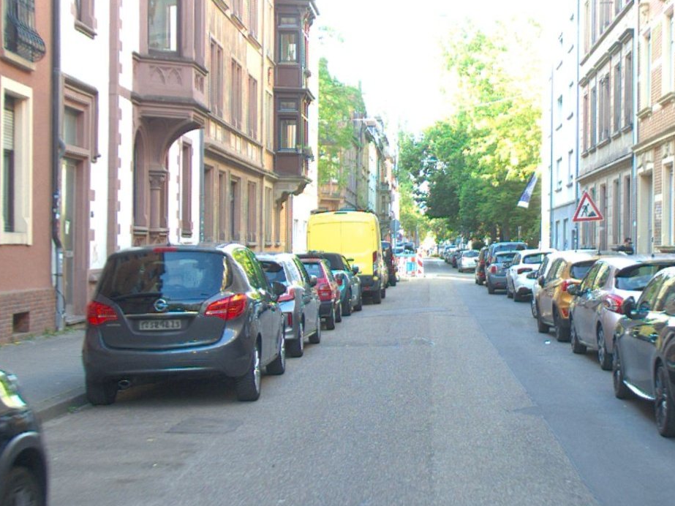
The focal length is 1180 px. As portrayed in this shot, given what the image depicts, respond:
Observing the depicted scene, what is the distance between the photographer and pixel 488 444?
31.4 feet

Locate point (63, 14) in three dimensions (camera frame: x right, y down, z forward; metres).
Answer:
(-4.46, -3.72, 19.93)

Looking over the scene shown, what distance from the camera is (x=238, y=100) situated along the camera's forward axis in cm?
3824

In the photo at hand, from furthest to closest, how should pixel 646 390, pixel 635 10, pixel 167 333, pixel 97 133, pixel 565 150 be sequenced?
pixel 565 150
pixel 635 10
pixel 97 133
pixel 167 333
pixel 646 390

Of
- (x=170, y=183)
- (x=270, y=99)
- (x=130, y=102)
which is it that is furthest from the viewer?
(x=270, y=99)

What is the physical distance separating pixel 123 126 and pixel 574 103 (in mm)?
29119

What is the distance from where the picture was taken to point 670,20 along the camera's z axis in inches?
1158

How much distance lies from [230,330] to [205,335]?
25 cm

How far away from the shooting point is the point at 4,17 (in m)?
17.2

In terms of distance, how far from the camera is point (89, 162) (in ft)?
70.7

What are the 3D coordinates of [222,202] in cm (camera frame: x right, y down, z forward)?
(-338, -142, 3565)

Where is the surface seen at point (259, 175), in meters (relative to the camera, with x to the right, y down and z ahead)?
(-2.69, -2.57, 41.93)

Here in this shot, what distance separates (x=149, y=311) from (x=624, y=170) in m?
26.4

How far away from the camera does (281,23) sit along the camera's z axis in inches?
1829

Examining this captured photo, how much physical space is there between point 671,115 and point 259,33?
17852 millimetres

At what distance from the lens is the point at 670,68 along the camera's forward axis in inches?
1159

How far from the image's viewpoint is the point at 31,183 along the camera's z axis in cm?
1842

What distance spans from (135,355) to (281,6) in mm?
35594

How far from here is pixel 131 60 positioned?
933 inches

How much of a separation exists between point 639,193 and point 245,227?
13181 mm

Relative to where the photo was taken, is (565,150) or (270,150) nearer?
(270,150)

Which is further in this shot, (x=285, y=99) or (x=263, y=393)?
(x=285, y=99)
